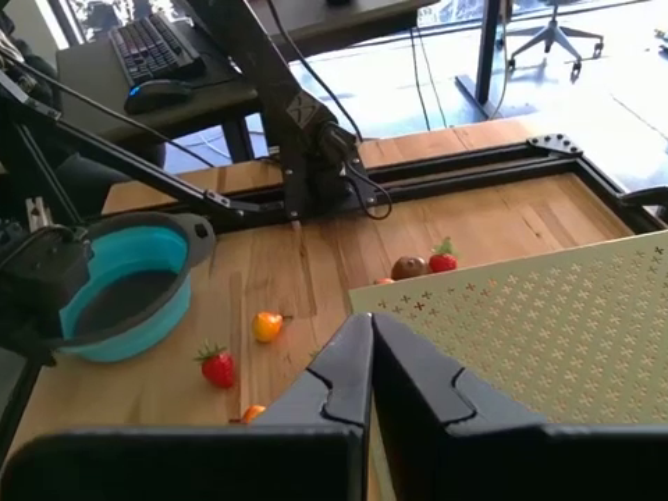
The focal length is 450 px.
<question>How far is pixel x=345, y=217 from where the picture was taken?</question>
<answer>64.0 cm</answer>
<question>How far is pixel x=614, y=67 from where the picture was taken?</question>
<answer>279.2 cm</answer>
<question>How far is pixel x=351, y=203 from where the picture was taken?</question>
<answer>63.0 cm</answer>
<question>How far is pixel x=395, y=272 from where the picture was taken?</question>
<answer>52.7 cm</answer>
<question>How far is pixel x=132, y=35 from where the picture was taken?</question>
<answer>107.8 cm</answer>
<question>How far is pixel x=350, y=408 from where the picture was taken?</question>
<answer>6.2 cm</answer>
